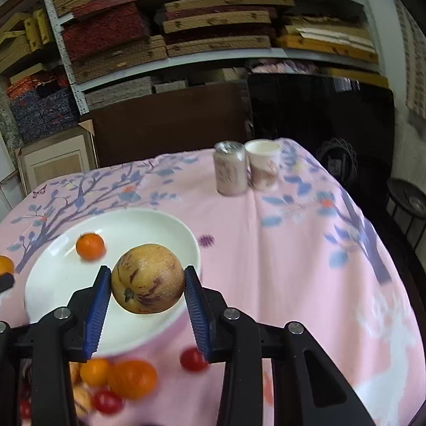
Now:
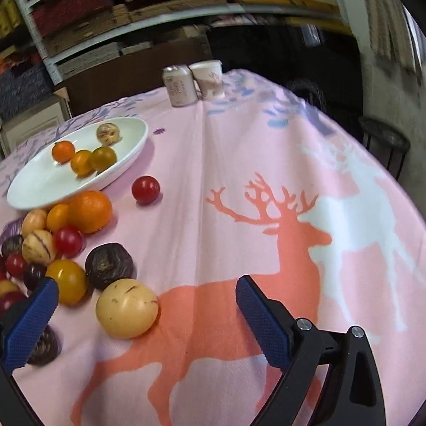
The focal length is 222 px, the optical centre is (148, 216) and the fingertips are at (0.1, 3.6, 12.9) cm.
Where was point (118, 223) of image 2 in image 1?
[162, 388]
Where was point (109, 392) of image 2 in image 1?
out of view
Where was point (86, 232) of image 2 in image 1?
[127, 396]
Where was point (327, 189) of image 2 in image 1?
[364, 368]
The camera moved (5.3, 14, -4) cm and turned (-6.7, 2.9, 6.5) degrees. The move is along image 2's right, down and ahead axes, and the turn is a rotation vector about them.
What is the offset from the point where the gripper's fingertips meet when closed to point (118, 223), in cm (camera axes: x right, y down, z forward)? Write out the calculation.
In image 1: (162, 388)
Lens distortion: too large to triangulate
Estimated depth ≈ 23.2 cm
Right of the camera = (x - centre x) * depth / focal length = (118 - 148) * 23.2 / 222 = -3.1 cm
Down from the camera = (y - centre y) * depth / focal length = (223 - 216) * 23.2 / 222 = 0.7 cm
Offset = (right, down, depth) - fingertips = (-3.1, 0.7, 23.2) - (0.1, 3.6, 12.9) = (-3.2, -2.9, 10.3) cm
Between the fingers? no
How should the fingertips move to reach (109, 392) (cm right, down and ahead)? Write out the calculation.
In image 1: out of view, so can't triangulate
Estimated depth ≈ 11.1 cm
Right of the camera ≈ -2.6 cm
Down from the camera ≈ 11.7 cm
Offset = (right, down, depth) - fingertips = (-2.6, 11.7, 11.1) - (0.1, 3.6, 12.9) = (-2.7, 8.1, -1.8) cm
Between the fingers? no
